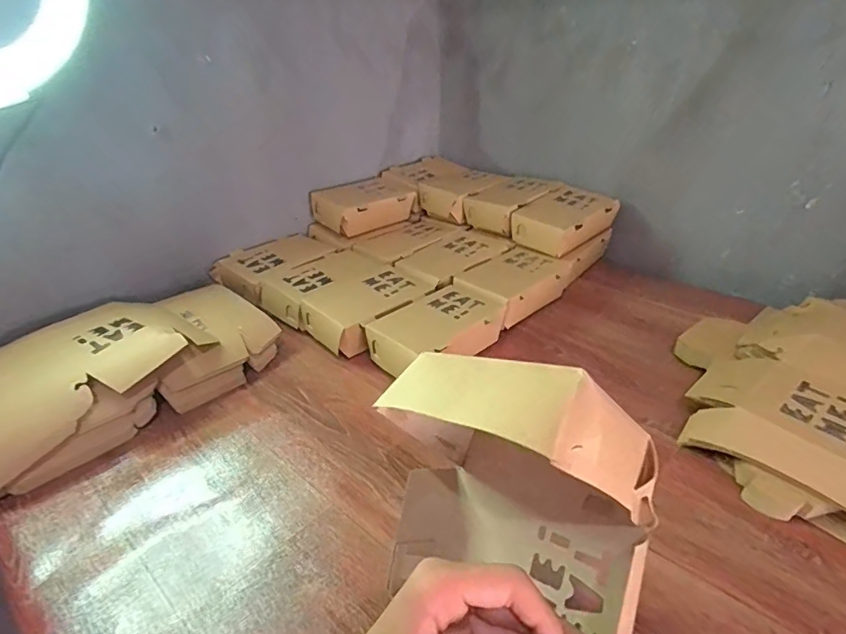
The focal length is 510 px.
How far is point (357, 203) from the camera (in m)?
0.799
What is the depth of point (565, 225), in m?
0.739
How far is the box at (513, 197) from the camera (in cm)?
81.8
